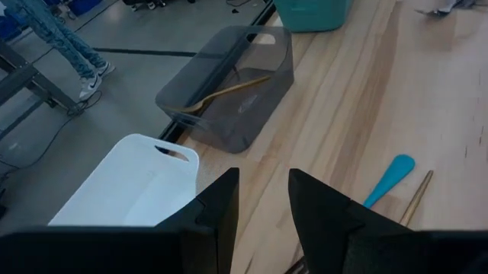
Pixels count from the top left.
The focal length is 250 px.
**The blue handle sideways from the fingers: how far?**
About 15.9 cm right, I think.

**In the robot's wrist image, does the tool tip move up or down to aim at the grey bin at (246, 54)?**
Looks like up.

**how far do I still have to push forward to be even with the grey bin**
It's 39.1 cm.

**How deep is the blue handle relative to the fingertips, in the gripper's pointing direction?**
Looks like 14.4 cm.

